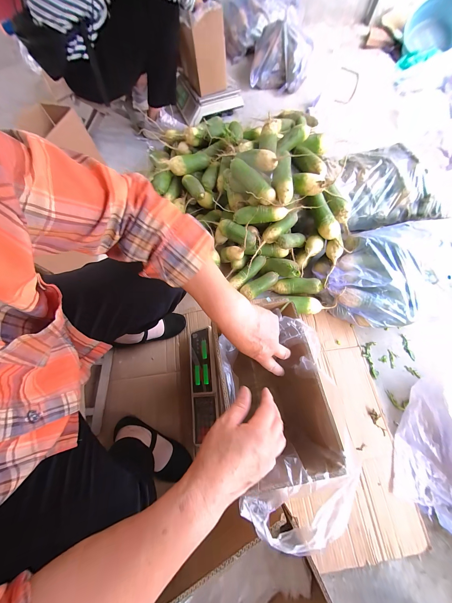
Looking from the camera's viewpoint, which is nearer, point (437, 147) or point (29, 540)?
point (29, 540)

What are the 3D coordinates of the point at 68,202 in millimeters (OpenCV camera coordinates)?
(-146, -92, 193)

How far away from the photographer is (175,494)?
0.202m

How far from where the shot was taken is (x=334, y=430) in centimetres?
30.1

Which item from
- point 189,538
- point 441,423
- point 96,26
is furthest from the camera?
point 96,26

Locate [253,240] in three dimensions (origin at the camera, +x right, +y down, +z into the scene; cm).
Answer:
(9.2, -20.5, 69.4)

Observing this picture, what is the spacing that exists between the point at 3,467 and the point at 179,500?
17.2 centimetres

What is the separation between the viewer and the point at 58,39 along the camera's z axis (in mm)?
771

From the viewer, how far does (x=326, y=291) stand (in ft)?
2.312

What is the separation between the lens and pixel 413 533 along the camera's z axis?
0.533m

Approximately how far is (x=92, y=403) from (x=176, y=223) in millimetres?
635

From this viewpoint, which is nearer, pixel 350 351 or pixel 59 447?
pixel 59 447

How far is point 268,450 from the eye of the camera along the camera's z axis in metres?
0.234

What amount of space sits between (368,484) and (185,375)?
1.960 feet

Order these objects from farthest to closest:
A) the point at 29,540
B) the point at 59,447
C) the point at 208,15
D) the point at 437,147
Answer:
the point at 437,147, the point at 208,15, the point at 59,447, the point at 29,540

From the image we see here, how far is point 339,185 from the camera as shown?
30.65 inches

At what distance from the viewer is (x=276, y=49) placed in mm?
1418

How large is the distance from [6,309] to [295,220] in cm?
74.2

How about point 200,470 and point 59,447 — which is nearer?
point 200,470

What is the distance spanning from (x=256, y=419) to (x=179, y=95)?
5.390 ft

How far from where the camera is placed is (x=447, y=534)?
57.2cm

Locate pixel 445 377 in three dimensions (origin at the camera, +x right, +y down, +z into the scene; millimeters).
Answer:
(679, 235, 644)

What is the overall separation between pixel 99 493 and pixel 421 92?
2.412 m
